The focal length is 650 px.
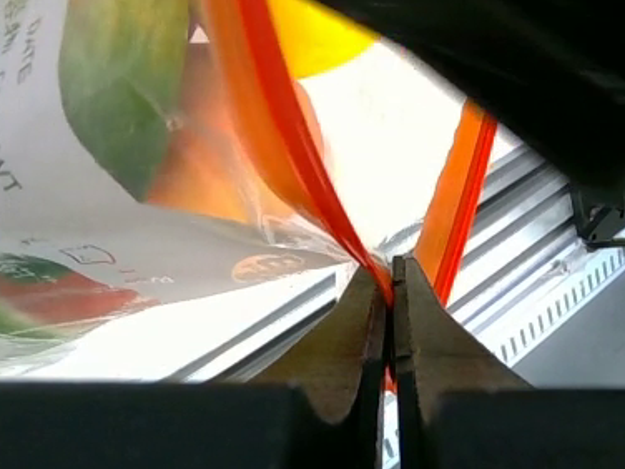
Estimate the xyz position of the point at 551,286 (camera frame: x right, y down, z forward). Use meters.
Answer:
(0.200, 0.044, 0.526)

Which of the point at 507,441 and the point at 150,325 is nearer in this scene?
the point at 507,441

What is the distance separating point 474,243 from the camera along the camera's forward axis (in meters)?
0.473

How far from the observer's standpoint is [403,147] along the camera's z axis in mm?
416

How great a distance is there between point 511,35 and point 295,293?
1.025 ft

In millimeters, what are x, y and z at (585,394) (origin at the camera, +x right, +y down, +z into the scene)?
(14, 8, 32)

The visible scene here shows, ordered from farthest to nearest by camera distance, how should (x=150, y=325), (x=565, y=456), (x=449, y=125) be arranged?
(x=449, y=125) > (x=150, y=325) > (x=565, y=456)

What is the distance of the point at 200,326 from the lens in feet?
1.242

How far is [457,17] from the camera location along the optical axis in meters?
0.108

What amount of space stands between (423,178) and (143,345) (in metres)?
0.200

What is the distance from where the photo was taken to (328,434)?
0.146 ft

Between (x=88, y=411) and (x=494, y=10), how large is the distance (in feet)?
0.299

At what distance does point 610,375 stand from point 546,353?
0.111m

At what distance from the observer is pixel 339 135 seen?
1.280 ft

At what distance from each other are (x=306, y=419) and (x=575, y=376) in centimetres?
59.8

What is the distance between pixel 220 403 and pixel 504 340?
0.509m

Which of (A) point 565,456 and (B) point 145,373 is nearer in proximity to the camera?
(A) point 565,456

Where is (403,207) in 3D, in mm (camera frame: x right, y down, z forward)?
(61, -18, 429)

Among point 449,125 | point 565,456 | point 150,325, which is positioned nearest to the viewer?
point 565,456

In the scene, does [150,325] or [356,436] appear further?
[150,325]

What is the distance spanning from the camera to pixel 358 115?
39.2 cm

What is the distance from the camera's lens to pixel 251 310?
392mm

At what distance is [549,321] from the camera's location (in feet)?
1.757
